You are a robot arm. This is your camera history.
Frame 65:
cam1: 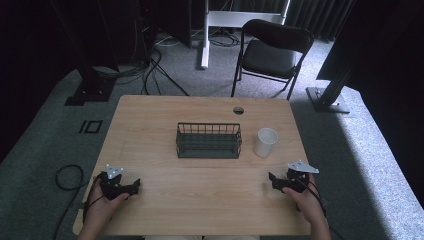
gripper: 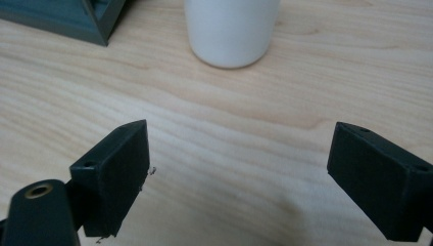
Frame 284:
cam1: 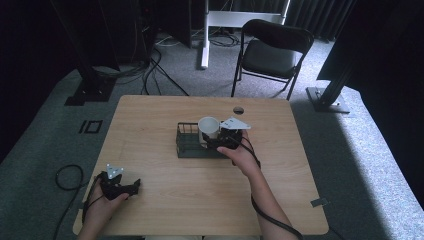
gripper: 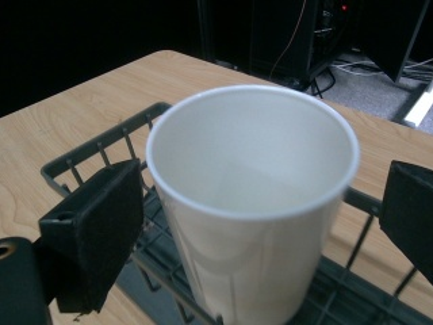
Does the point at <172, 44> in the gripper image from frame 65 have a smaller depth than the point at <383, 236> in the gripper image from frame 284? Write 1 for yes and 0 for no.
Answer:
1
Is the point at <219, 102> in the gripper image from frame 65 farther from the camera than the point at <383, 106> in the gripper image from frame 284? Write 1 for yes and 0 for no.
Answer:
0
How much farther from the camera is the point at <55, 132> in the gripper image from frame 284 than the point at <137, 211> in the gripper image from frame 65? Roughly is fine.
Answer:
10in
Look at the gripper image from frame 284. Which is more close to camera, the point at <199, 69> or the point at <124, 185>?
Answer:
the point at <124, 185>
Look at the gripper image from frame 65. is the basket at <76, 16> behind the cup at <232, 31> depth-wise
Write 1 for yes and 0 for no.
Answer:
1
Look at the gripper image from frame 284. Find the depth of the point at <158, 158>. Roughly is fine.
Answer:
4in
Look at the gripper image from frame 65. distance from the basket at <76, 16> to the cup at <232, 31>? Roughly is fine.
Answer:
5in
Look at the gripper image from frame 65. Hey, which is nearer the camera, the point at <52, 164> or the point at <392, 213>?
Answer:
the point at <392, 213>
